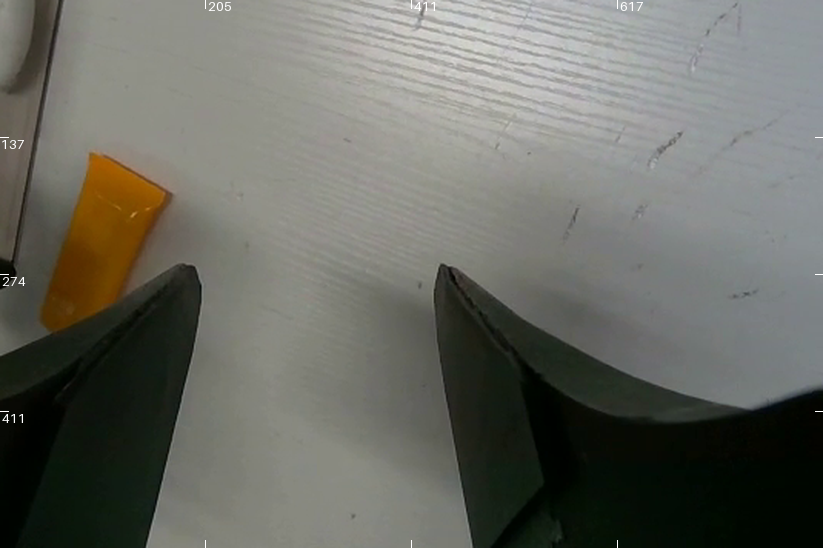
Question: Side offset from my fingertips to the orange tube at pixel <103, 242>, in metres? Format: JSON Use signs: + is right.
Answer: {"right_m": -0.11}

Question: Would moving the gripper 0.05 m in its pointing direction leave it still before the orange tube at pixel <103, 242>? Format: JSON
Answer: {"estimate": true}

